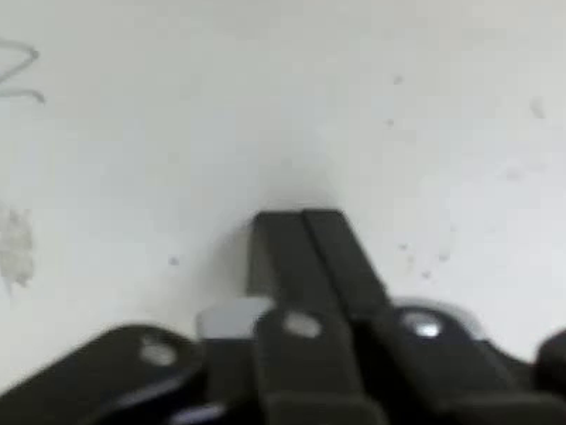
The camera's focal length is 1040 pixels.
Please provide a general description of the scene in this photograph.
The image shows a close view of a pale, off-white surface bearing small specks, smudges and a curved dark line at the left. A black mechanical gripper with its two fingers together extends from the bottom edge toward the surface. No other distinct objects are apparent.
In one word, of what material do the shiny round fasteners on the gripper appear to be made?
Metal
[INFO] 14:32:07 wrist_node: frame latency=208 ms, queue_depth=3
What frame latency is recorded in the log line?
The recorded frame latency is 208 ms.
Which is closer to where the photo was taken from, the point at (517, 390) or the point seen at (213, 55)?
The point at (517, 390).
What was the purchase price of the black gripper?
The photograph cannot show that.
